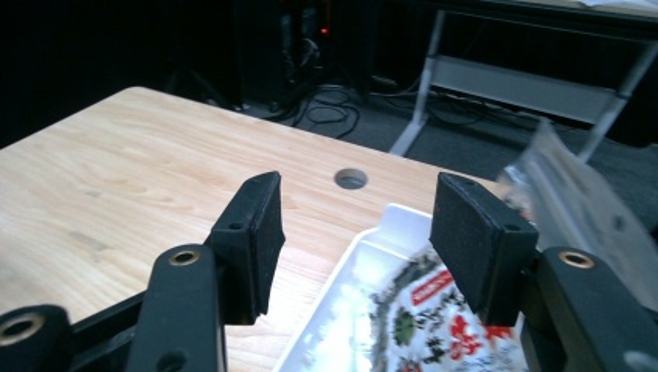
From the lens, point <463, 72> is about 5 feet away.
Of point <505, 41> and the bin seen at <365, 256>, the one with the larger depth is point <505, 41>.
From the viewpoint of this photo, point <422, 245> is 1 foot away.
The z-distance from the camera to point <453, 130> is 6 feet.
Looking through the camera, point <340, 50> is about 6 feet away.
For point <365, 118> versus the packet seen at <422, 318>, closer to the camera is the packet seen at <422, 318>.
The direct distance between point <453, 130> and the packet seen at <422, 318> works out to 5 feet.
